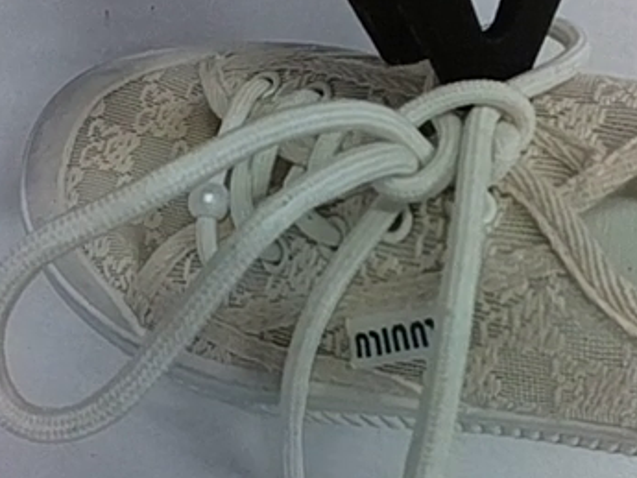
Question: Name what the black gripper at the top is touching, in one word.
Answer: Shoelace

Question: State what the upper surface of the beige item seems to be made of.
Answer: Textured, lace-like fabric

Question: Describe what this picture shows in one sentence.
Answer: A beige patterned sneaker with thick white laces tied in a loopy knot lies on a pale surface, with black gripper fingers reaching in from the top.

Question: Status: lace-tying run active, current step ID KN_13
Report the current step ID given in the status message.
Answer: KN_13

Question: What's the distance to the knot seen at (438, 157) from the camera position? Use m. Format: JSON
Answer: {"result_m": 0.104}

